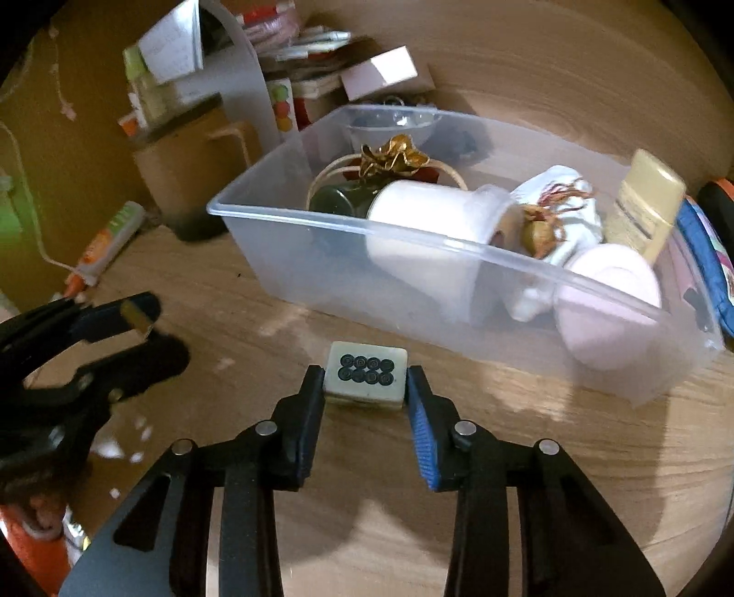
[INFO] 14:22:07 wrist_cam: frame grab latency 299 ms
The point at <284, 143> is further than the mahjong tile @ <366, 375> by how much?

The point at <284, 143> is 45mm farther back.

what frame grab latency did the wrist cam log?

The wrist cam logged a frame grab latency of 299 ms.

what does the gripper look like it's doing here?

It seems to be picking up or placing a small white tile with black circles on it, next to a bin.

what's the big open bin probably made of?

Clear plastic

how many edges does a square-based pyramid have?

8 edges

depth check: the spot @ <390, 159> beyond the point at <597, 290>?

yes

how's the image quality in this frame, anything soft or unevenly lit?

Lighting is uneven with dark corners, and the dark gripper part at the left is blurry.

